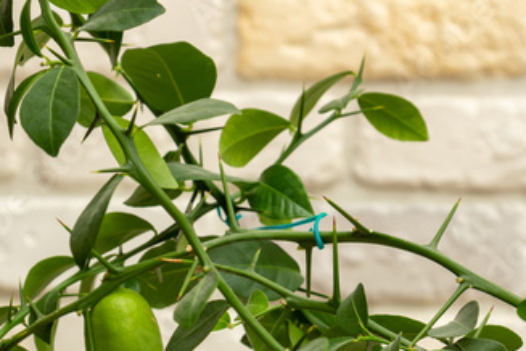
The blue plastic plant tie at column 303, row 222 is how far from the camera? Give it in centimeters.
51 centimeters, roughly.
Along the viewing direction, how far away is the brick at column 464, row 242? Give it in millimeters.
912 millimeters from the camera.
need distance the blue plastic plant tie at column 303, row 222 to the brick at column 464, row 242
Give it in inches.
About 17 inches.
